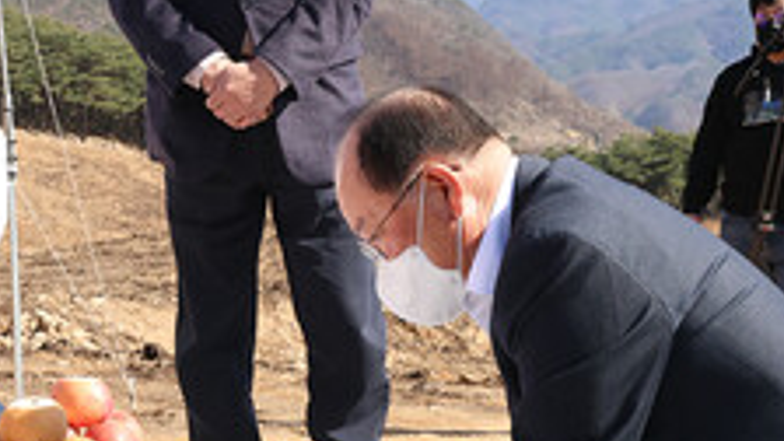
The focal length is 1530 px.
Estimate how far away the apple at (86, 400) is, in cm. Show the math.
Edge pixels: (52, 399), (114, 399)
Actual size: about 13.0 cm
Size in the image = 114 - 52 = 62 px
Distance = focal length * actual size / size in the image = 1530 * 13.0 / 62 = 320.8 cm
